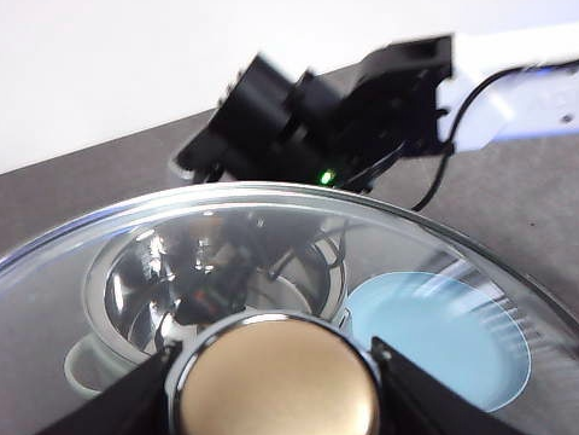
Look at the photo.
Question: What's the 3D distance the lid located at 63,306 to point 408,59?
Answer: Close to 10.4in.

Question: Estimate the camera's range to the lid located at 63,306.
Answer: I'd say 7.4in.

Question: Camera distance of point 280,219?
Answer: Point 280,219 sits about 7.9in away.

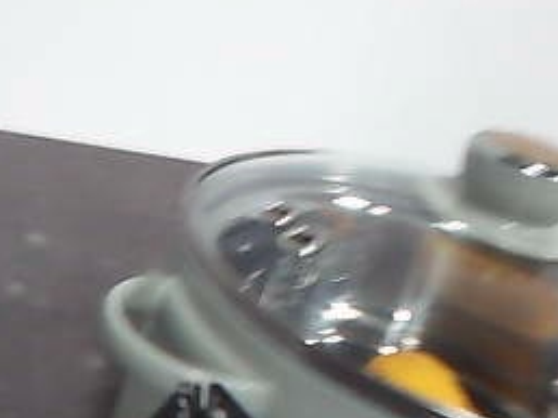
Question: What's the 3D distance point 338,393 to point 394,128?
Answer: Close to 25.4in.

Question: Estimate the camera's range to point 141,16.
Answer: I'd say 31.7in.

Question: Camera distance of point 338,393?
Answer: Point 338,393 sits about 11.5in away.

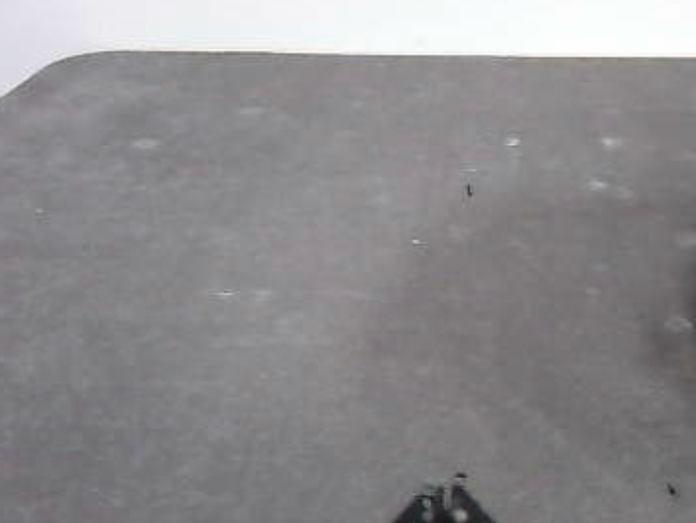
Question: What's the 3D distance point 516,284 to point 622,12?
Answer: Close to 16.5in.

Question: Estimate the camera's range to point 34,223.
Answer: I'd say 19.7in.

Question: Camera distance of point 348,293?
Answer: Point 348,293 sits about 16.5in away.

